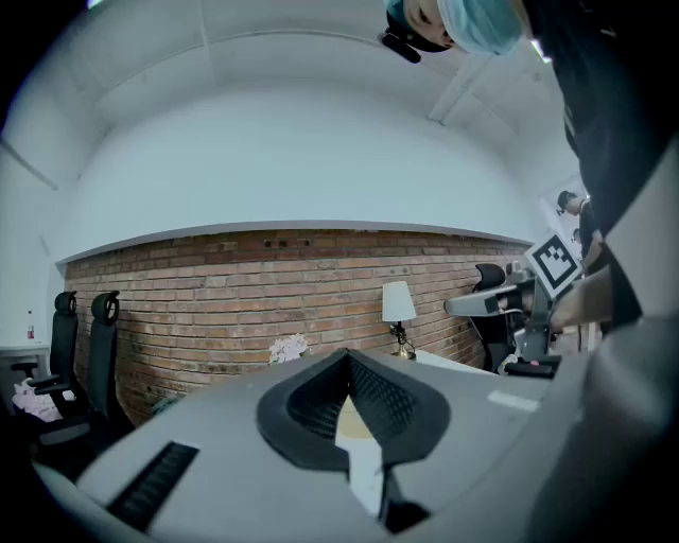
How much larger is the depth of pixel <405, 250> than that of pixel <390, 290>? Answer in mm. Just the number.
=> 204
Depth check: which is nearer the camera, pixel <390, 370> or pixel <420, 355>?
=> pixel <390, 370>
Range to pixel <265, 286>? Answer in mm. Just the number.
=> 716
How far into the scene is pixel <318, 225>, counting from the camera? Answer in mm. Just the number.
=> 736
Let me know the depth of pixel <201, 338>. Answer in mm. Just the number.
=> 594
